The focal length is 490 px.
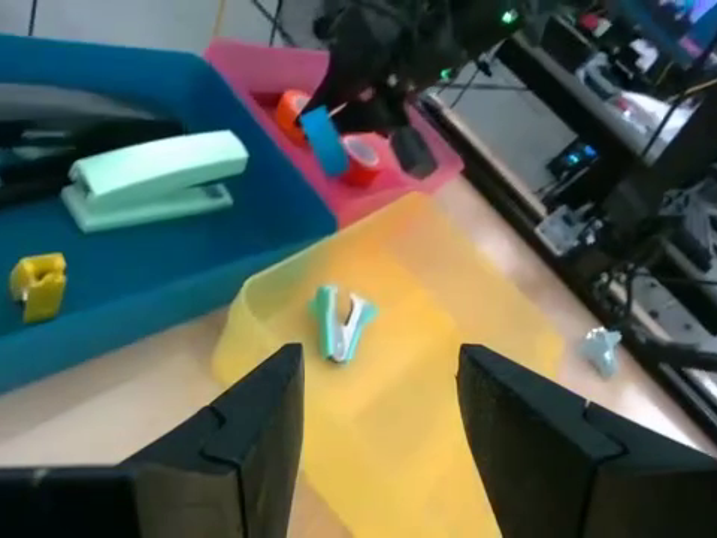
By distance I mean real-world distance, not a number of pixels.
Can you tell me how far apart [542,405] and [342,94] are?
0.37m

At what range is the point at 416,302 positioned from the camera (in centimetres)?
44.9

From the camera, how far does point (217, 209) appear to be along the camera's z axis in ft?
1.23

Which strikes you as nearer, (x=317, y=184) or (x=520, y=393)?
(x=520, y=393)

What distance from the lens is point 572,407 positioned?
7.4 cm

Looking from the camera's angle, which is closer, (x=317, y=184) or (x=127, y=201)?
(x=127, y=201)

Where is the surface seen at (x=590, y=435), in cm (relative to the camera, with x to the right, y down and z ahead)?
(3.1, 2.2, 6.5)

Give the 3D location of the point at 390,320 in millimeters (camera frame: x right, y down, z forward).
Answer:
(27, 44, 412)

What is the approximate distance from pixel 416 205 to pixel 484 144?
1.433 ft

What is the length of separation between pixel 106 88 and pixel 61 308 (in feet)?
0.58

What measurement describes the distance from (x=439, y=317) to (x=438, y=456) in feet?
0.46

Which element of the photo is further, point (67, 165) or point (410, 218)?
point (410, 218)

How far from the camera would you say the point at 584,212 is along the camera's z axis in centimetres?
78.5

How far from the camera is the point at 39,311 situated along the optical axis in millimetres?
234

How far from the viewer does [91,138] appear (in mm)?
293

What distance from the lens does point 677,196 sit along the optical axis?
0.59 meters

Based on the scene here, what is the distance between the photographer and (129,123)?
311 mm

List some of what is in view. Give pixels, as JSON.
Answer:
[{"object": "upright blue band", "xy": [321, 141]}]
